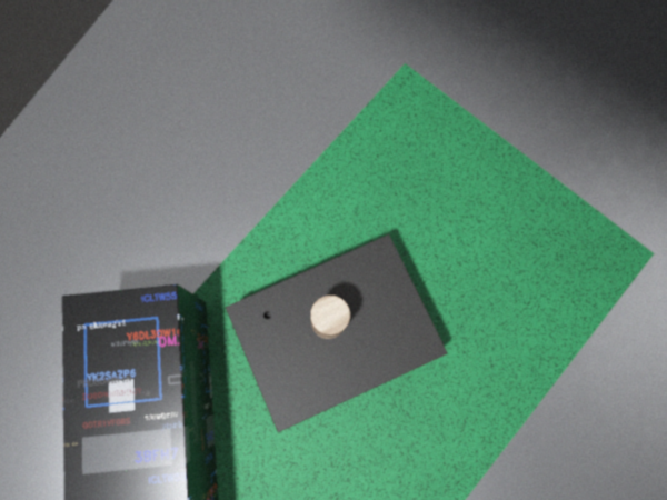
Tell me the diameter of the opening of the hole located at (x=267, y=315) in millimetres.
6
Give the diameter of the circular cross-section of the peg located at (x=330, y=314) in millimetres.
23
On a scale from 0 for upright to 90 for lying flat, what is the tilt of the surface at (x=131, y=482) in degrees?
90
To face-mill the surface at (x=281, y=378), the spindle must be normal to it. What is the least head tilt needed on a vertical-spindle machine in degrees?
0
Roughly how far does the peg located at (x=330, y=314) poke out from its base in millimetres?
45
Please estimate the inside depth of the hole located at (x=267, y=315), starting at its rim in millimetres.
10
